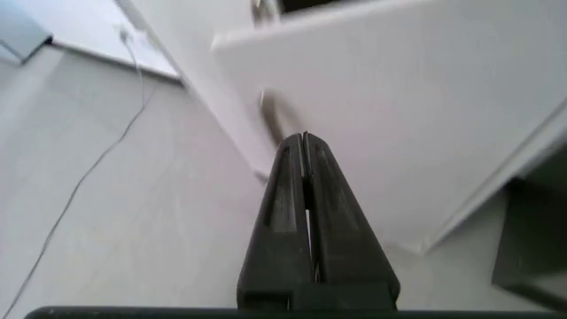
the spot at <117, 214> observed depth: 1.26 m
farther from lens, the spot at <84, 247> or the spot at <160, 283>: the spot at <84, 247>
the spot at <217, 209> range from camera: 1.13 m
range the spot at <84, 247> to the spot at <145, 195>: 0.34 m
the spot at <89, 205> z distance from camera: 1.33 m
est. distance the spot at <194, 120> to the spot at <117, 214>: 0.53 m
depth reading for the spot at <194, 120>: 1.35 m
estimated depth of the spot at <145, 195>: 1.26 m
